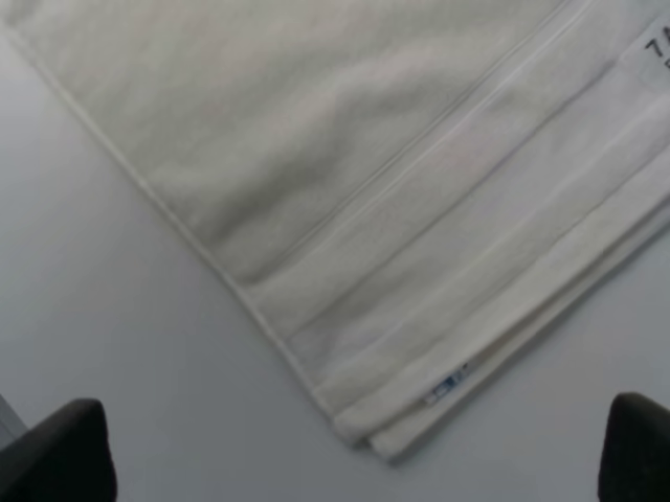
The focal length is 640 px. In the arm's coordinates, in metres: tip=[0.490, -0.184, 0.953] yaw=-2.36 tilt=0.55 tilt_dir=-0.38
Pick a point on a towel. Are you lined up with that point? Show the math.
Towel: at (408, 177)
Going straight down, the gripper lands at: (425, 354)
Offset right in the image ≈ -0.009 m
Offset up in the image ≈ 0.092 m
Image right, in the arm's axes = (cos(yaw), sin(yaw)) = (cos(-2.36), sin(-2.36)) = (-0.710, -0.704)
Image up, in the arm's axes = (-sin(yaw), cos(yaw)) = (0.704, -0.710)
Move = offset right · image right + offset up · image up = -0.009 · (-0.710, -0.704) + 0.092 · (0.704, -0.710) = (0.071, -0.059) m
Goal = tip + move = (0.490, -0.184) + (0.071, -0.059) = (0.561, -0.243) m
Distance to move = √(0.071² + (-0.059)²) = 0.092 m
Lined up (within 0.02 m)? 0.092 ≥ 0.02, so no
